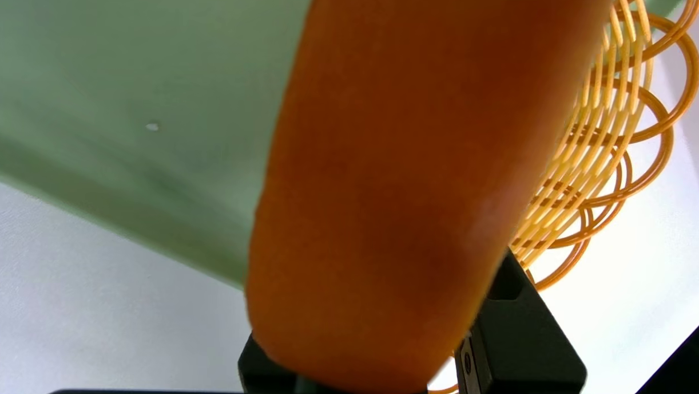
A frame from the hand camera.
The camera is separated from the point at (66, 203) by 122mm.
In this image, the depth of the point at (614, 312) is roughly 300mm.
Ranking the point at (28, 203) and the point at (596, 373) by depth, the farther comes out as the point at (596, 373).
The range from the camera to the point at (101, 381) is 153mm.
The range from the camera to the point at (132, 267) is 139mm.
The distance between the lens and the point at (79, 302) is 137mm.
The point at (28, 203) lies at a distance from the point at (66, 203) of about 10mm.
